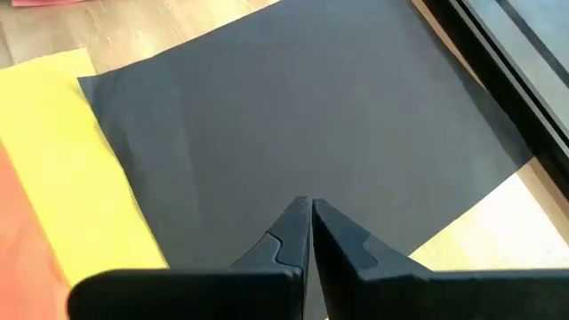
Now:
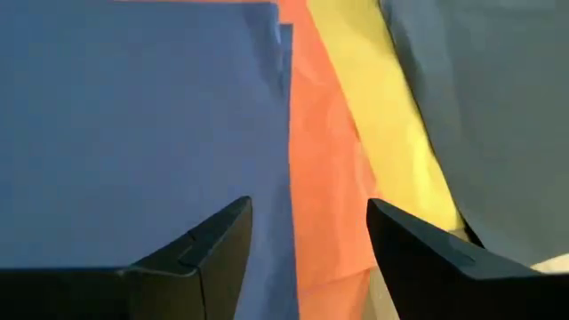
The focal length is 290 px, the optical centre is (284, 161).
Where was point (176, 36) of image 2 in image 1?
out of view
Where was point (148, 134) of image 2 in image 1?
out of view
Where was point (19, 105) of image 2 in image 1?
out of view
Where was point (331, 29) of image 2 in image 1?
[27, 148]
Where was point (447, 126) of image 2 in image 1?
[177, 221]
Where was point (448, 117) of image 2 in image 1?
[178, 209]
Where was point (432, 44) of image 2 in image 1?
[158, 121]
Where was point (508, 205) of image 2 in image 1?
hidden
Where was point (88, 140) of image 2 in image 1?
out of view
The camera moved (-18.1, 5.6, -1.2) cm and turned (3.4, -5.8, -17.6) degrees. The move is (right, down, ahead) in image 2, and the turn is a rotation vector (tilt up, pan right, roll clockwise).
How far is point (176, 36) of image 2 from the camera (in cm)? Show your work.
In image 1: out of view, so can't triangulate
Estimated depth ≈ 19.8 cm
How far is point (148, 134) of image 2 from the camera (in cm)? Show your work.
In image 1: out of view, so can't triangulate
Estimated depth ≈ 17.2 cm
